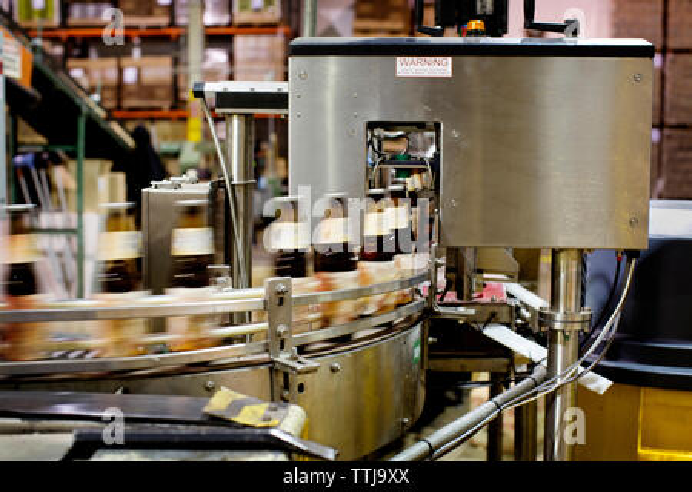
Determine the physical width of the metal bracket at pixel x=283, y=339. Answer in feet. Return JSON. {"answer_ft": 0.1}
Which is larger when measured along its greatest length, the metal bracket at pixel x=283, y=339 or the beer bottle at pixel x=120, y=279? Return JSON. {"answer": "beer bottle"}
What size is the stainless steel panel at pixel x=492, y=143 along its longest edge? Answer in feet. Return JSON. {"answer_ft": 1.7}
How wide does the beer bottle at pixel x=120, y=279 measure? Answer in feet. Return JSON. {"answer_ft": 0.2}
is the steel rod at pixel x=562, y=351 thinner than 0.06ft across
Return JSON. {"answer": false}
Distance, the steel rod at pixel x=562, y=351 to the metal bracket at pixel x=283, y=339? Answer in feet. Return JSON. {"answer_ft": 1.5}
